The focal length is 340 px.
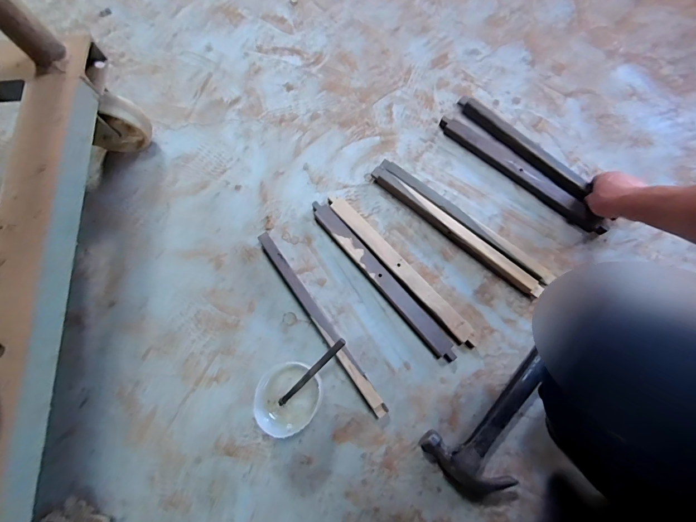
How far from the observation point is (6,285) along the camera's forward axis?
41.1cm

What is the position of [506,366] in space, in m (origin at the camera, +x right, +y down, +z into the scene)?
(0.260, 0.173, 0.561)

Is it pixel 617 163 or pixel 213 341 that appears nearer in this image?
pixel 213 341

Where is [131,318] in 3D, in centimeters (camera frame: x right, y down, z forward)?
(-37.5, 9.9, 59.1)

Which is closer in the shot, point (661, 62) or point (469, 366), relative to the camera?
point (469, 366)

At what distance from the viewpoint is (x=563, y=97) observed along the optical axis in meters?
0.704

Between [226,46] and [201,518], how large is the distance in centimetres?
89.6

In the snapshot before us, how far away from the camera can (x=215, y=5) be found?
0.791 m

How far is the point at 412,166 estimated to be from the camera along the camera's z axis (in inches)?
26.30

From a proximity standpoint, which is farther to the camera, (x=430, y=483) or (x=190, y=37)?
(x=190, y=37)

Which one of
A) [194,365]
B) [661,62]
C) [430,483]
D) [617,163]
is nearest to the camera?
[430,483]

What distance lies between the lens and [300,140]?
0.679m

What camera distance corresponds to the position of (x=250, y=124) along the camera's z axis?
0.690 m

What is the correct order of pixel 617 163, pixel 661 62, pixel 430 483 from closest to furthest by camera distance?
pixel 430 483 → pixel 617 163 → pixel 661 62

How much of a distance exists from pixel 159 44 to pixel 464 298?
848mm

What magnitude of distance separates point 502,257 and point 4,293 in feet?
2.284

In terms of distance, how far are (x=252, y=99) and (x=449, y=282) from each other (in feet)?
1.781

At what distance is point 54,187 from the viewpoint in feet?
1.536

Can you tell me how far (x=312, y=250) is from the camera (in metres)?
0.622

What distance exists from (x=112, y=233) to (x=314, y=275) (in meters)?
0.383

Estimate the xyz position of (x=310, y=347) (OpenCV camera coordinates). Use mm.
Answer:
(-63, 143, 568)

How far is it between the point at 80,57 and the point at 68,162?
0.543 feet

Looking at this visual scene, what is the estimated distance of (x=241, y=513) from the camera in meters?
0.489
